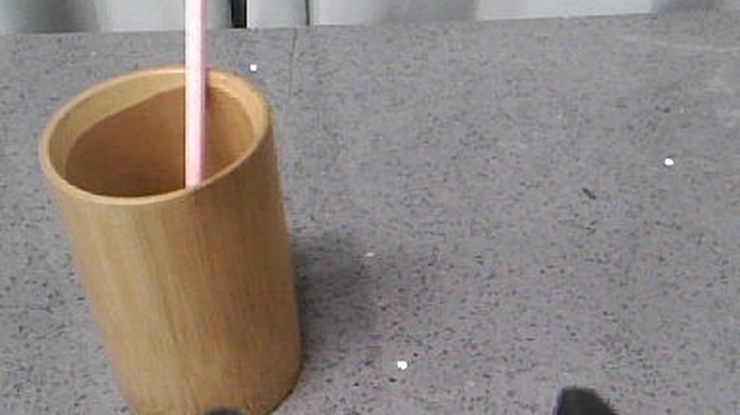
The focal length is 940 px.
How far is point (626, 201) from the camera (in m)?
0.50
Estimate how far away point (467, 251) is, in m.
0.47
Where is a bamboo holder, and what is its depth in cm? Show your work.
Location: (182, 264)
Endpoints: (77, 264), (287, 233)
Size in pixels = √((287 − 77)² + (264 − 233)²) = 212 px
Real size ≈ 7.5 cm
Distance = focal length × real size ÷ size in pixels = 940 × 7.5 ÷ 212 = 33.3 cm
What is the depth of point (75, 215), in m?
0.31
